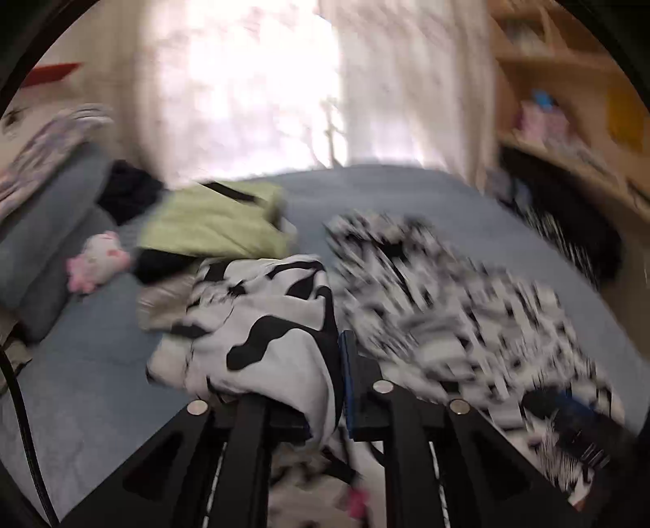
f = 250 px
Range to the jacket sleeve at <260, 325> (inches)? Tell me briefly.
I'd say 3.9 inches.

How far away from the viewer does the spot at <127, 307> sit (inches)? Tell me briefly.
About 16.9 inches from the camera.

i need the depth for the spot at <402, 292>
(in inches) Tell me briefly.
Somewhere near 16.5 inches.

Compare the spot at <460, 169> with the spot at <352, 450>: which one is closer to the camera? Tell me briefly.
The spot at <352, 450> is in front.

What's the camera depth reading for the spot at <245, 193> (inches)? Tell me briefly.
Depth: 18.1 inches.

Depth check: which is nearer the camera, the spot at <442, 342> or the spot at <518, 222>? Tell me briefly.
Closer: the spot at <442, 342>

